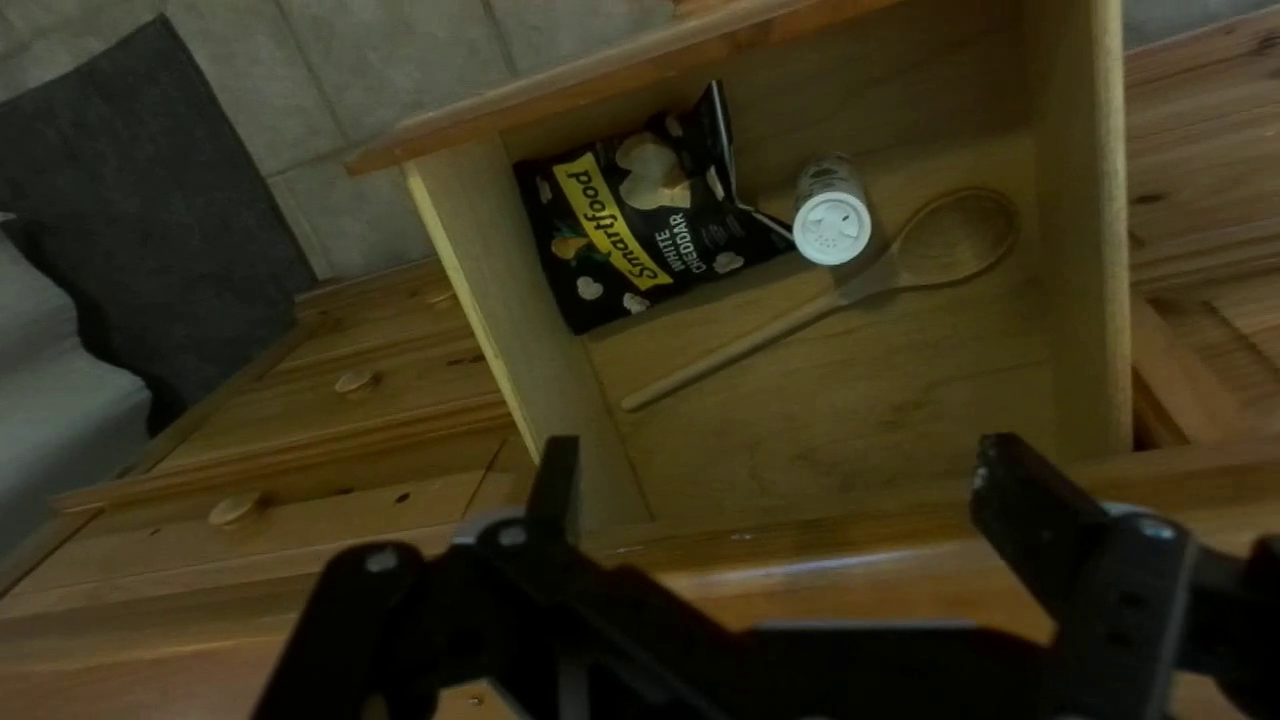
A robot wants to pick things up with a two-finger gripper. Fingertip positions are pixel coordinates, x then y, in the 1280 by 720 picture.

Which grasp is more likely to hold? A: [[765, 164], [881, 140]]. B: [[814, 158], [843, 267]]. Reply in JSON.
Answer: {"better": "B", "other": "slips"}

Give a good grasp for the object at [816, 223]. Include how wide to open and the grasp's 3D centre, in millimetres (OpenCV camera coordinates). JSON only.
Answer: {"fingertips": [[773, 220], [887, 200]], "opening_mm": 59, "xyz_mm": [99, -82, 393]}

